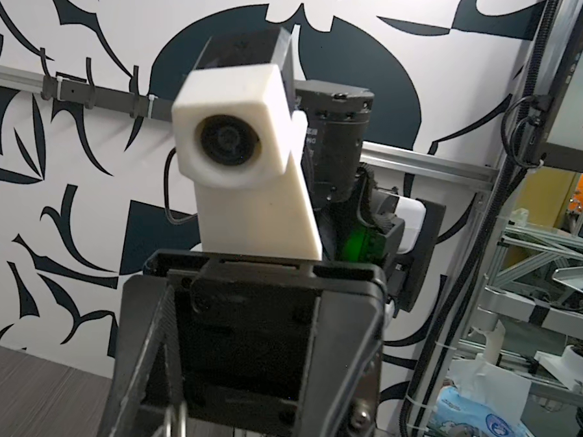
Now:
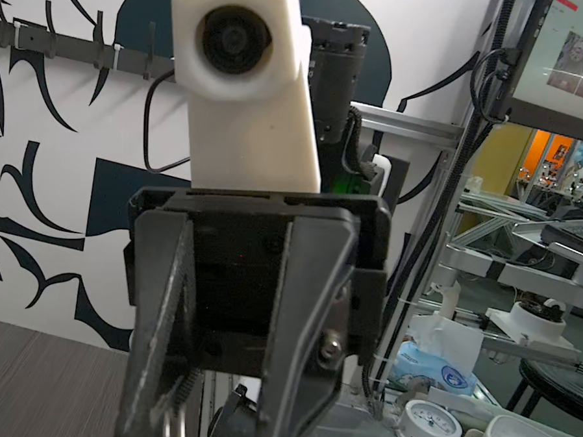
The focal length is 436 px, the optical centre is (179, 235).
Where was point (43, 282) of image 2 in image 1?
[78, 318]
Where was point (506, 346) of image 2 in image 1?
[558, 393]
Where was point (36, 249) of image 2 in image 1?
[72, 286]
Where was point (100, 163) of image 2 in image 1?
[134, 205]
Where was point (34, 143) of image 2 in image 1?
[72, 186]
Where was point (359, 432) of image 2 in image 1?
out of view
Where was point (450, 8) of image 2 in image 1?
[479, 52]
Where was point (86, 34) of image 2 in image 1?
[123, 86]
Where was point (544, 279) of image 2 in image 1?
out of view
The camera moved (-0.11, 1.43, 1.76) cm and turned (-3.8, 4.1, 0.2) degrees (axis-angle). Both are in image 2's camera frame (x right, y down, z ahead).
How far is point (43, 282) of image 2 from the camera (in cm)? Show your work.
Same point in image 1: (78, 318)
Lens distortion: small
Without the rotation = (78, 318) rotated by (3.8, -4.1, -0.2) degrees = (46, 290)
Parallax in y = 290 − 282 = 8 px, too small to triangulate
Estimated depth ≈ 81.1 cm
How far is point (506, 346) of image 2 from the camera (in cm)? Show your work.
Same point in image 1: (558, 393)
Lens distortion: small, but non-square pixels can throw off triangulation
Estimated depth ≈ 107.0 cm
